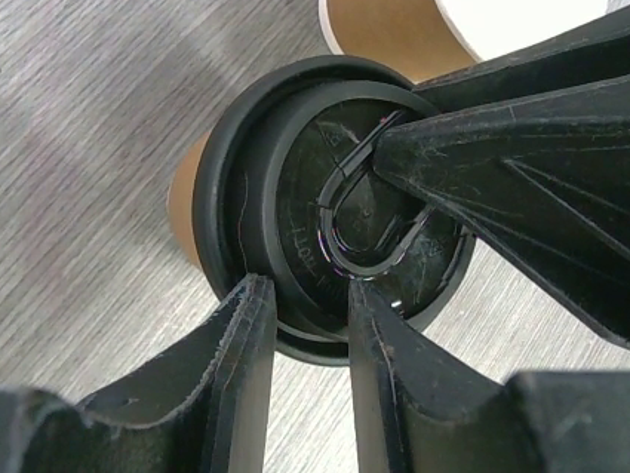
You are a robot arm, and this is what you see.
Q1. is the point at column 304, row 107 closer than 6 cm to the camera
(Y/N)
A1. N

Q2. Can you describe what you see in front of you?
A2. My black gripper fingers are around a round black lid with a curved raised slot, which sits over a brown cup. Part of another brown and white item is visible at the top edge. Everything rests on a greyish wood-grain surface.

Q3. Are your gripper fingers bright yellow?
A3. No, they're black.

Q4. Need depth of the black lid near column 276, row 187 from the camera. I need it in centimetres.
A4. 14

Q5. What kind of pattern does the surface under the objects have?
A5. Streaky wood grain

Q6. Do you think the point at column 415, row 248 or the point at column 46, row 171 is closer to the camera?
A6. point at column 415, row 248

